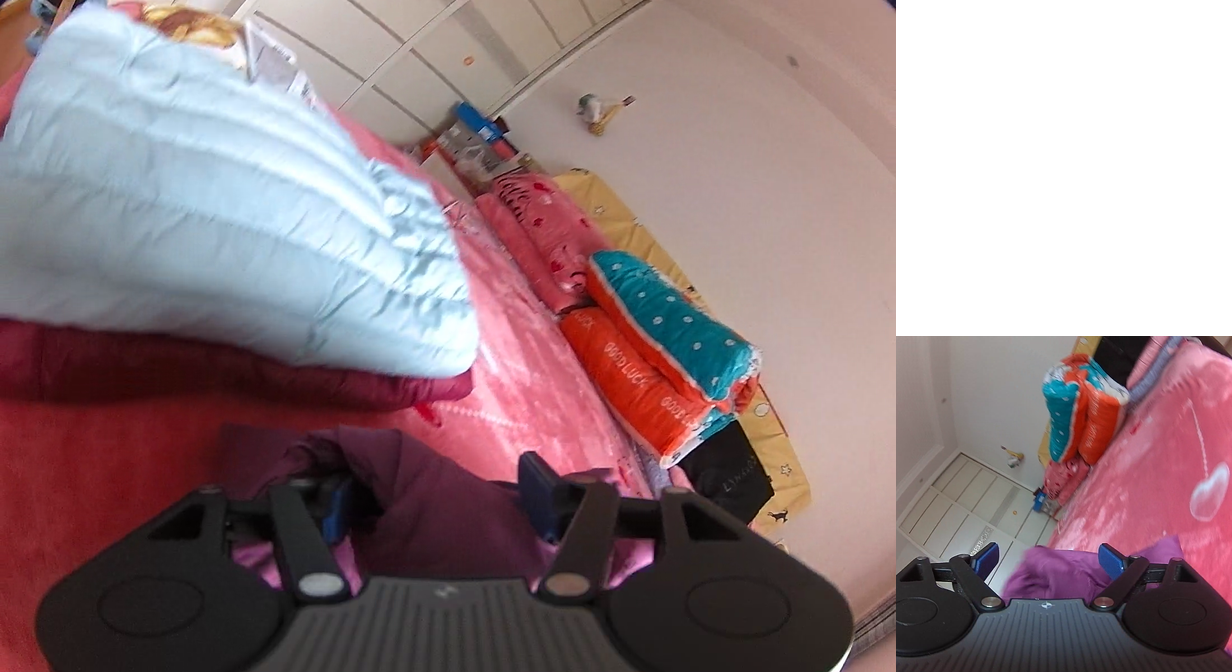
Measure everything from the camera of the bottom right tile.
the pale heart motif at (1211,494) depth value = 21 centimetres
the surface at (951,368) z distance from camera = 147 centimetres
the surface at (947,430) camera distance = 221 centimetres
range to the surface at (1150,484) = 41 centimetres
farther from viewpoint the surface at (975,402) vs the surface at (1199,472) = the surface at (975,402)
